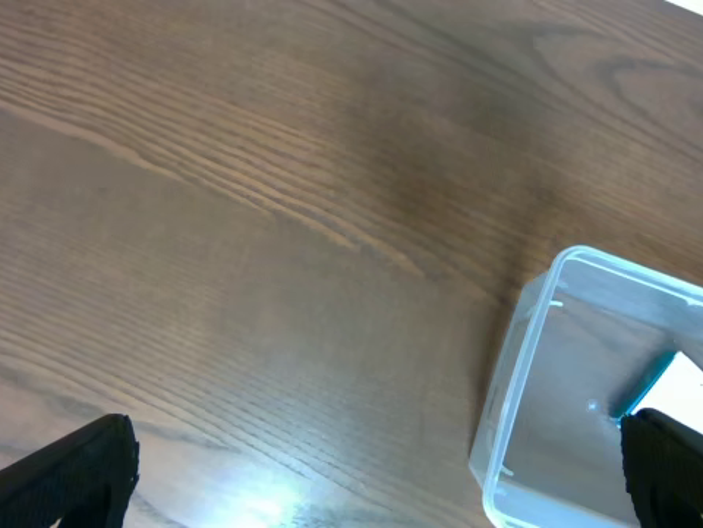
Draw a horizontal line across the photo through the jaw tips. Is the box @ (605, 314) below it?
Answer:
no
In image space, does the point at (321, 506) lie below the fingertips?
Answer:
yes
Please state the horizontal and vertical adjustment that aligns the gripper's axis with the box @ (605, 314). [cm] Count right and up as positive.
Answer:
[17.8, -14.4]
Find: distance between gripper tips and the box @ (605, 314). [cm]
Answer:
35.8
